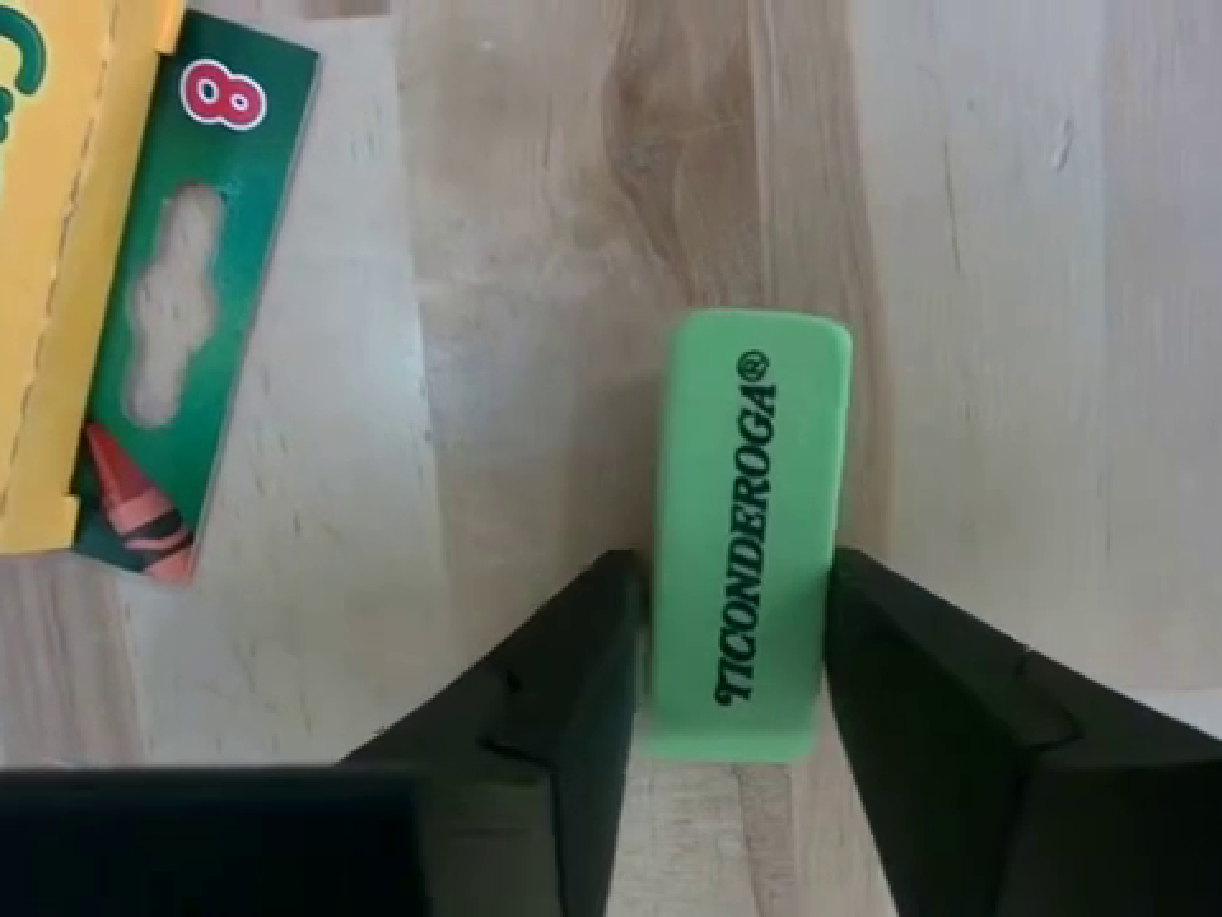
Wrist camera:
What would the green eraser measure tip to tip?

I'd put the green eraser at 5.5cm.

how wide would u say the green eraser is

My estimate is 2.1cm.

Along the viewing direction, how far away is the green eraser?

It's 9.9cm away.

